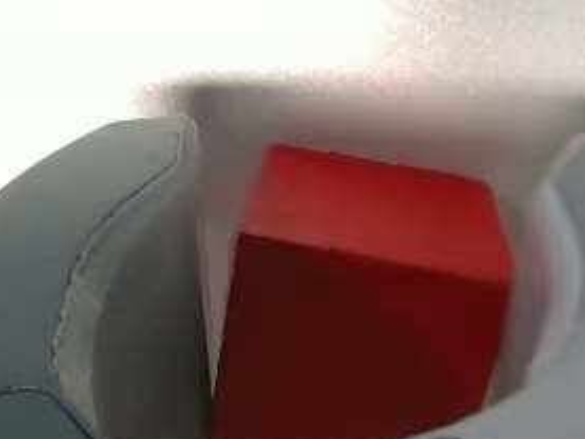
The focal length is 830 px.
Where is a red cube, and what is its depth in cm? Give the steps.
Location: (374, 269)
Opposite edges: (231, 294), (501, 336)
Span in the image = √((501 - 231)² + (336 - 294)²) = 273 px
Actual span ≈ 3.7 cm
Depth = focal length · actual span / span in the image = 830 · 3.7 / 273 = 11.2 cm
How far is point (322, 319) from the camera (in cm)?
11.4
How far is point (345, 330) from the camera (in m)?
0.114
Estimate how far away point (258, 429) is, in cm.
12.3
